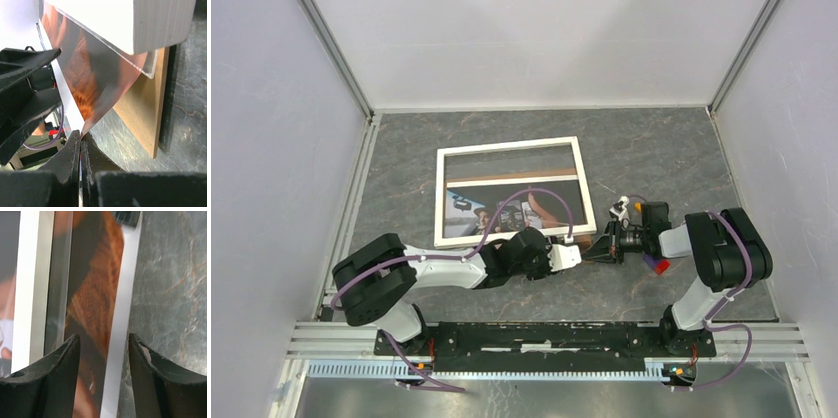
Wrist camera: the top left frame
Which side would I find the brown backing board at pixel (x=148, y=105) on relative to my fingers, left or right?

right

